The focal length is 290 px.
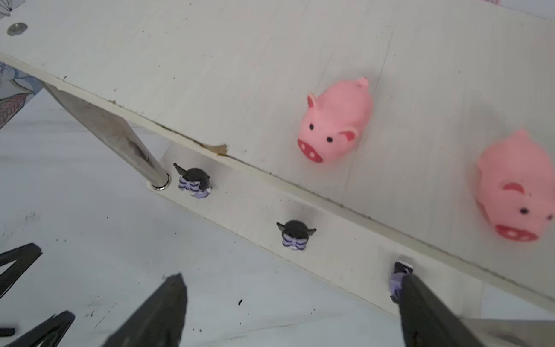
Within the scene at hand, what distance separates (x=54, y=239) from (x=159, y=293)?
1.721ft

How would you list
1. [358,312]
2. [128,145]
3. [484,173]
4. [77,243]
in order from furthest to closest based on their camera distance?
[77,243] > [358,312] > [128,145] > [484,173]

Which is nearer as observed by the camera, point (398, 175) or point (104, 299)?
point (398, 175)

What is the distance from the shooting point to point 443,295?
403mm

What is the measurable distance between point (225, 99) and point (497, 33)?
0.206m

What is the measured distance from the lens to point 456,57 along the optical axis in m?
0.188

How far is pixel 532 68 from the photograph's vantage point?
0.603 ft

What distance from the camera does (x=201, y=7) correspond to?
0.205 meters

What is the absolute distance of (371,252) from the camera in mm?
422

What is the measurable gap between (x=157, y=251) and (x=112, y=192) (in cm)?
13.3

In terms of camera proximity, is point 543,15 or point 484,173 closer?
point 484,173

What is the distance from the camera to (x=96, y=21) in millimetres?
200

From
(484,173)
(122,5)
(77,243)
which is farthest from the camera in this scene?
(77,243)

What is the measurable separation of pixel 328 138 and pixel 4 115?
2.540 ft

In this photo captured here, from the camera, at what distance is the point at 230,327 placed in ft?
1.493

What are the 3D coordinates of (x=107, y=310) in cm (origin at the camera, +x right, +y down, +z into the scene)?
(-24.6, 18.2, 46.4)

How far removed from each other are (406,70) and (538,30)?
0.118 meters

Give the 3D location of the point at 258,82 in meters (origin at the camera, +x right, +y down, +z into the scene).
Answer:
(-0.012, -0.056, 0.181)

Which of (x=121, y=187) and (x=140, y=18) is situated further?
(x=121, y=187)

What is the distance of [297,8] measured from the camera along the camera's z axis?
205 millimetres

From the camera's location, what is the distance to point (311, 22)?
0.200 metres

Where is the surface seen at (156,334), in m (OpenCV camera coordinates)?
(-0.031, 0.039, 0.084)

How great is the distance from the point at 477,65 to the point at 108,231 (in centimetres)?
54.5
